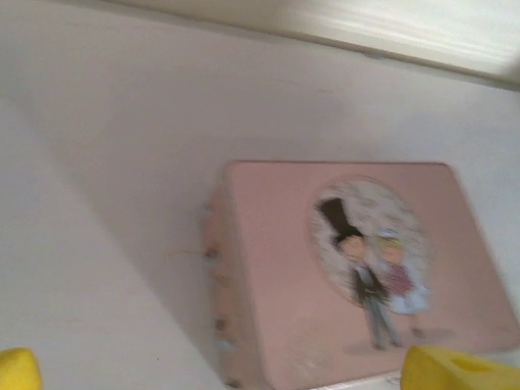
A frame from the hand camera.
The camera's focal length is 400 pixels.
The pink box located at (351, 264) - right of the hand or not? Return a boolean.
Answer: true
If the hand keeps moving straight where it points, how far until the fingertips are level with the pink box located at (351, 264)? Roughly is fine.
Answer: 20 centimeters
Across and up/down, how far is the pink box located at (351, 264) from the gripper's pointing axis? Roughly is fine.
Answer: right by 11 centimeters and down by 10 centimeters
